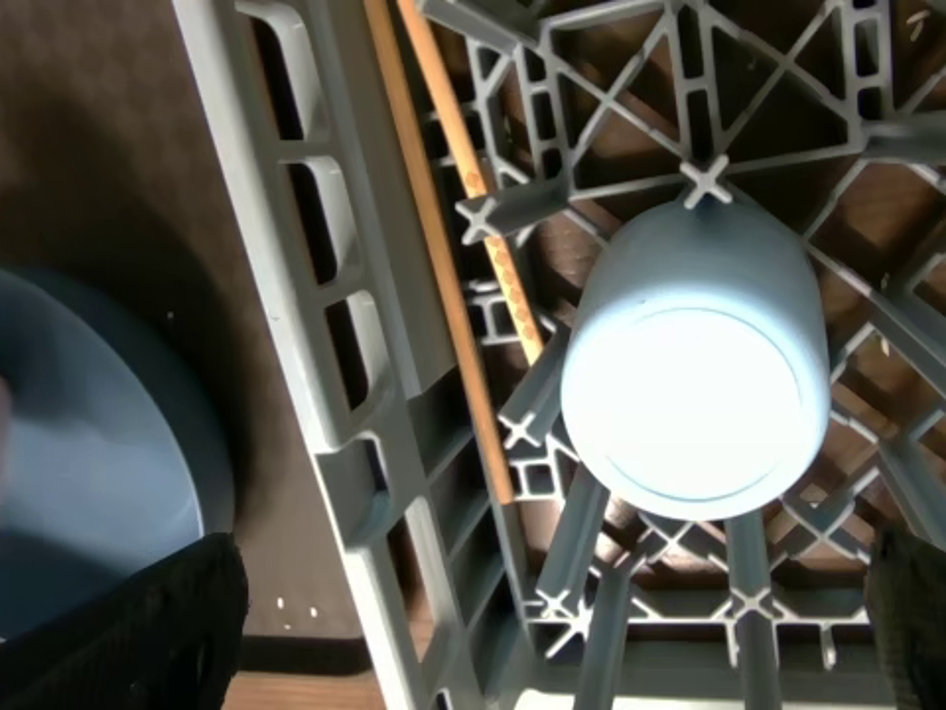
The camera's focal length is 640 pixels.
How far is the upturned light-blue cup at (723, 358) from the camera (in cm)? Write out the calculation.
Real size ≈ 5.5 cm
Opposite edges: (562, 368), (826, 352)
Size in pixels = √((826 - 562)² + (368 - 352)²) = 264 px
Distance = focal length · real size / size in pixels = 640 · 5.5 / 264 = 13.3 cm
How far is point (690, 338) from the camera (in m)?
0.13
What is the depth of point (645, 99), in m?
0.21
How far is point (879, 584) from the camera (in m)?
0.09
